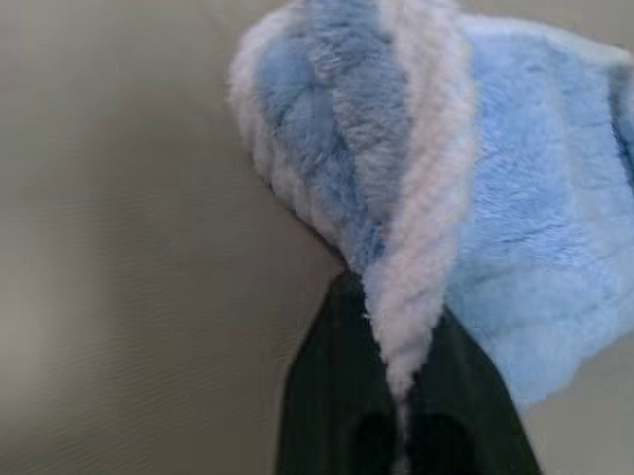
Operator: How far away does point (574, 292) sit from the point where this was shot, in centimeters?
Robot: 9.8 centimeters
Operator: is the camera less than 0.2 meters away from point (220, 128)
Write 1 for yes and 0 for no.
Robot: 1
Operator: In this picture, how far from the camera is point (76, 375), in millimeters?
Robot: 79 millimeters
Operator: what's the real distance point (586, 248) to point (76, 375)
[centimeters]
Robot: 11.4 centimeters
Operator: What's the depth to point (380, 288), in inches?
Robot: 2.7 inches
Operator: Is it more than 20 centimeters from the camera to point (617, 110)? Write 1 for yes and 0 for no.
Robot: 0
